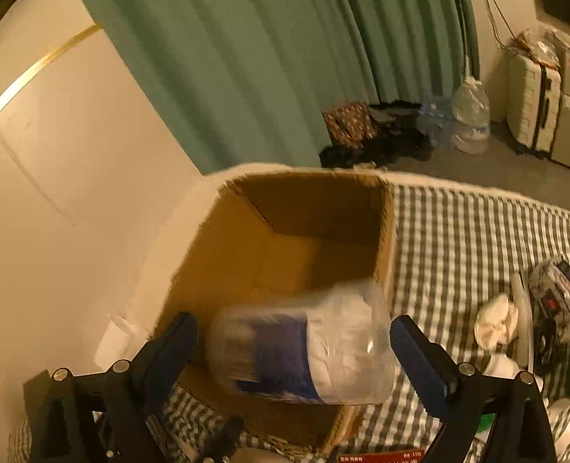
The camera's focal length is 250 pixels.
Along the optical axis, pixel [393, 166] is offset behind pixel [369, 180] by 0.977 m.
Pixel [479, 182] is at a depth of 0.954 m.
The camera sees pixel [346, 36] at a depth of 1.253 m.
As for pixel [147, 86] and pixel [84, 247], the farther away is pixel [147, 86].
